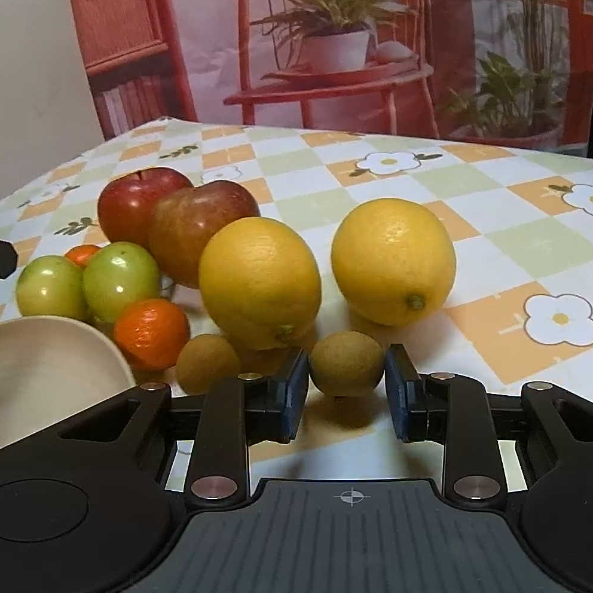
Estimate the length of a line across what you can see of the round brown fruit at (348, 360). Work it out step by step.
True span ≈ 2.1 cm
Edge pixels: (348, 331), (348, 397)
Apparent span = 397 - 331 = 66 px
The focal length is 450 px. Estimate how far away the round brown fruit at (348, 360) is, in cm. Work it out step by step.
Depth = focal length * true span / apparent span = 450 * 2.1 / 66 = 14.3 cm
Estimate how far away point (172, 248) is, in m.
0.22
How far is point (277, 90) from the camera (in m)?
0.89
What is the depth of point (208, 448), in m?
0.07
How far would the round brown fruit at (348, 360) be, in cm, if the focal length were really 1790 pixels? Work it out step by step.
Depth = focal length * true span / apparent span = 1790 * 2.1 / 66 = 57.0 cm
